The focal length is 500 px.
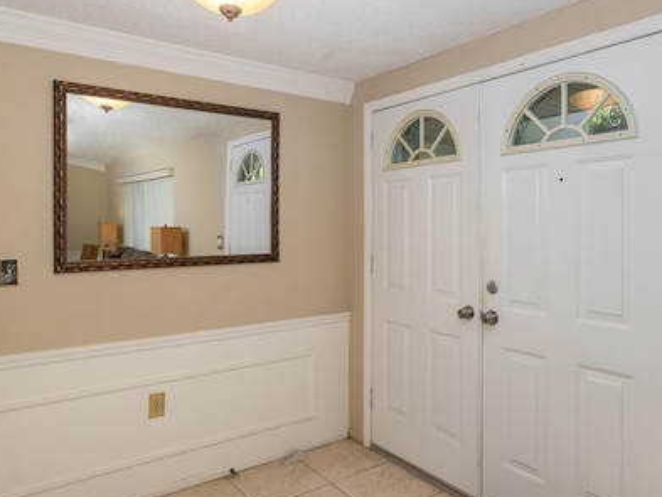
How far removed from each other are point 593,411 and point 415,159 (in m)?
1.58

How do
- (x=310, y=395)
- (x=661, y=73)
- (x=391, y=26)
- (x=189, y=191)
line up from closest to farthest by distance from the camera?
(x=661, y=73)
(x=391, y=26)
(x=189, y=191)
(x=310, y=395)

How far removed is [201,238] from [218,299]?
0.36 m

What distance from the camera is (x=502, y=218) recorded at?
2.36m

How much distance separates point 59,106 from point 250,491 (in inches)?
85.5

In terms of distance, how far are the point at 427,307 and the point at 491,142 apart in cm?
99

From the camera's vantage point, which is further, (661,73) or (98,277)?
(98,277)

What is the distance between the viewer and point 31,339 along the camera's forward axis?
2428mm

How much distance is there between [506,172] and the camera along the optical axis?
234 centimetres

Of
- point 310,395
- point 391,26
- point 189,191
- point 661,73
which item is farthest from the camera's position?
point 310,395

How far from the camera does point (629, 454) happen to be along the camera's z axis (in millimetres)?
1928

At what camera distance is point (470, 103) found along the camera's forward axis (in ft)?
8.20

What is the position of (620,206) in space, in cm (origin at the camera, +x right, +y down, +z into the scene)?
(116, -17, 192)

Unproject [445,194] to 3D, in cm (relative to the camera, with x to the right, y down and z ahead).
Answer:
(63, -29, 266)

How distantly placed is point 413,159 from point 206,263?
132 cm

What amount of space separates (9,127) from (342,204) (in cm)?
187

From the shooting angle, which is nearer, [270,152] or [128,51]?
[128,51]

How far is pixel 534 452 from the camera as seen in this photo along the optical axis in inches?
89.6

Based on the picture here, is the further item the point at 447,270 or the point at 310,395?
the point at 310,395

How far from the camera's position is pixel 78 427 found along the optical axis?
2.54m

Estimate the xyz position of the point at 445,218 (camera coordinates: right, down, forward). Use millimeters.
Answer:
(627, -166, 2671)

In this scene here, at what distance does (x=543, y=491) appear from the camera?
2245 millimetres

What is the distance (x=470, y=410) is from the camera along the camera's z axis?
258cm
